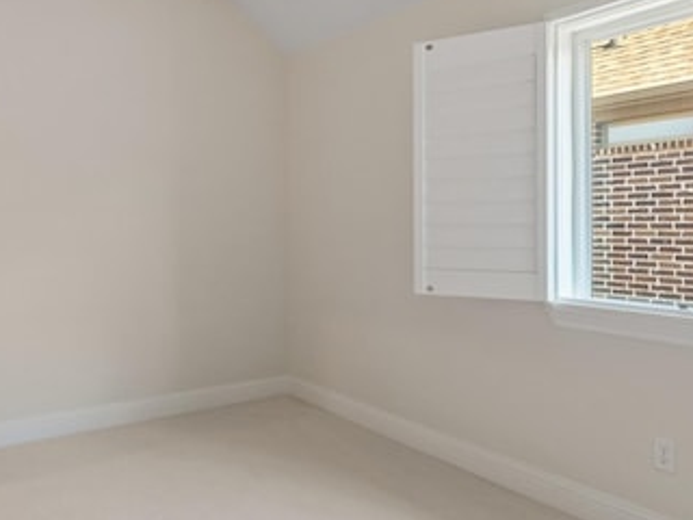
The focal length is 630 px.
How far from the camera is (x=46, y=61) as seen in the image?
3.50 meters

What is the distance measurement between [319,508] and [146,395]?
65.5 inches

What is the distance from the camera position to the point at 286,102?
446cm

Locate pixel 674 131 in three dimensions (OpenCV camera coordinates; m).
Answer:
(1.28, -0.51, 2.51)

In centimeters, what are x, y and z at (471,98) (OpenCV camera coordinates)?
(57, -75, 289)

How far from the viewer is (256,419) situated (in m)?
4.00

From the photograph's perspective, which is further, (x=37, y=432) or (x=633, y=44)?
(x=37, y=432)

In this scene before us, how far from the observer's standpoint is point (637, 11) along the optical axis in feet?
8.17

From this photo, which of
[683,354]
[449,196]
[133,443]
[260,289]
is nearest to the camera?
[683,354]

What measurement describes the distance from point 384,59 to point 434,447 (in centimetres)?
218

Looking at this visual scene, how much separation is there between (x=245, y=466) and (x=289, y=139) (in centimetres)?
227

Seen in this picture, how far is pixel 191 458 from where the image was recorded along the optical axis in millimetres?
3338

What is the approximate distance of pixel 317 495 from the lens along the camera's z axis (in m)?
2.92

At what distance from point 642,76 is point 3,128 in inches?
127

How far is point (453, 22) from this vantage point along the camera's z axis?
3160 millimetres

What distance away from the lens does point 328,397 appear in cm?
419

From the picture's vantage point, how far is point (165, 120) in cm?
397

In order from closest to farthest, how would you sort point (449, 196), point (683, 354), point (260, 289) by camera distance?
1. point (683, 354)
2. point (449, 196)
3. point (260, 289)

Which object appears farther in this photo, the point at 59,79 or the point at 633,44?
the point at 59,79

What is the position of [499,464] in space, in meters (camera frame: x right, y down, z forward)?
(0.71, 0.96, 3.07)

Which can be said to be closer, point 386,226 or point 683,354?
point 683,354

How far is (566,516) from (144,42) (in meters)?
3.46

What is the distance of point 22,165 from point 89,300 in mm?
870
